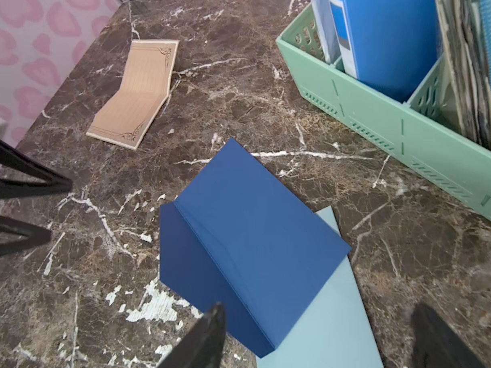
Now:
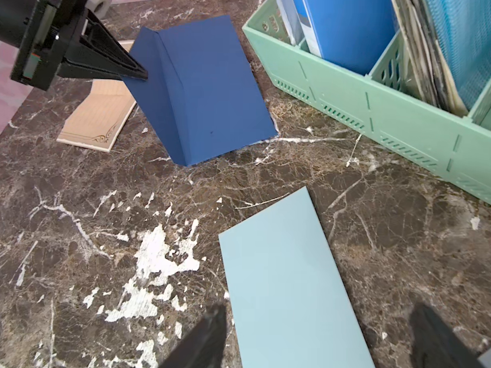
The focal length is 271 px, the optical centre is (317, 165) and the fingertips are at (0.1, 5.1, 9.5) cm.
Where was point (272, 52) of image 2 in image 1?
[304, 66]
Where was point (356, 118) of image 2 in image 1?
[387, 139]
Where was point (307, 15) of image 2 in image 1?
[347, 39]
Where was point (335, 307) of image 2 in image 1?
[356, 335]
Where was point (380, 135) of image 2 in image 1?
[411, 160]
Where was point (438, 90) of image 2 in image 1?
[480, 126]
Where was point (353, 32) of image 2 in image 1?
[393, 55]
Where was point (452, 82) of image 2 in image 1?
out of view
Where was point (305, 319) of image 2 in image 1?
[325, 343]
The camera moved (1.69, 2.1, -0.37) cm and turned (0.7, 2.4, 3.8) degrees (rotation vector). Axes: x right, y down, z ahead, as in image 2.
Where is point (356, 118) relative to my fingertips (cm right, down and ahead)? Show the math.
Same point in image 1: (387, 139)
Lens distortion: small
With the camera's turn undone = (387, 139) rotated by (-0.7, -2.4, -3.8) degrees = (373, 138)
Shift in y = 138 - 118 = 20 px
Pixels from centre = 138 - 165 = -27 px
Depth = (focal length · move down - pixels from centre · move ahead) / shift = (271 · 2.1 - (-27) · (-0.37)) / 20 = (569.1 - 9.99) / 20 = 559.11 / 20 = 28.0 cm
Right of the camera ≈ 4.1 cm
Down from the camera ≈ -4.5 cm
From the fingertips = (right, down, depth) - fingertips = (4.1, -4.5, 28.0) - (0.1, 5.1, 9.5) = (4.0, -9.6, 18.5) cm
Would the fingertips close on that exact spot? no
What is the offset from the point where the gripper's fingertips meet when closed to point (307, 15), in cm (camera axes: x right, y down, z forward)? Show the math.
Same point in image 1: (347, 39)
Lens distortion: small, but non-square pixels can throw off triangulation
Depth ≈ 21.4 cm
Right of the camera ≈ -0.8 cm
Down from the camera ≈ -11.0 cm
From the fingertips = (right, down, depth) - fingertips = (-0.8, -11.0, 21.4) - (0.1, 5.1, 9.5) = (-0.9, -16.1, 11.9) cm
Would the fingertips close on that exact spot? no
